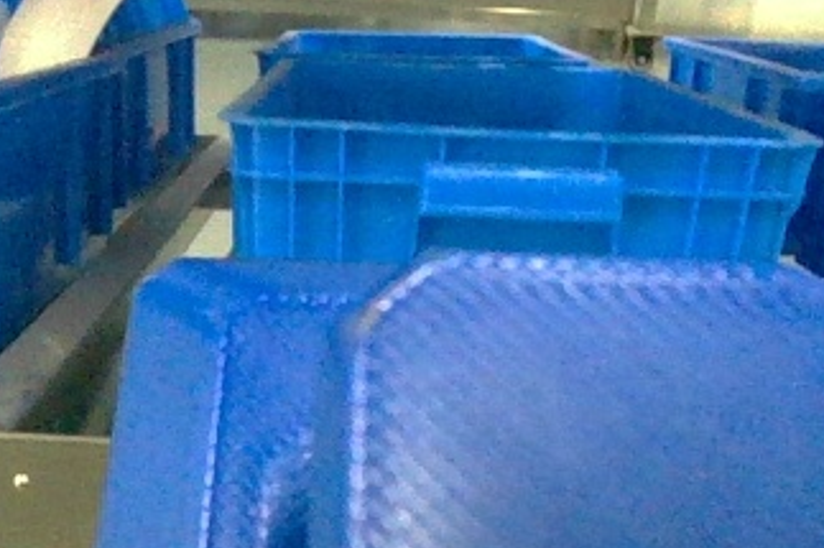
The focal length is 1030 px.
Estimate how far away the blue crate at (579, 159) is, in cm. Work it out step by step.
Physical size ≈ 30.5 cm
Endpoints: (235, 159), (812, 159)
Size in pixels = 812 − 235 = 577 px
Distance = focal length × physical size / size in pixels = 1030 × 30.5 / 577 = 54.4 cm
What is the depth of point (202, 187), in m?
1.100
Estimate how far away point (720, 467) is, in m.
0.066
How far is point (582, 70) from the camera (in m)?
0.916
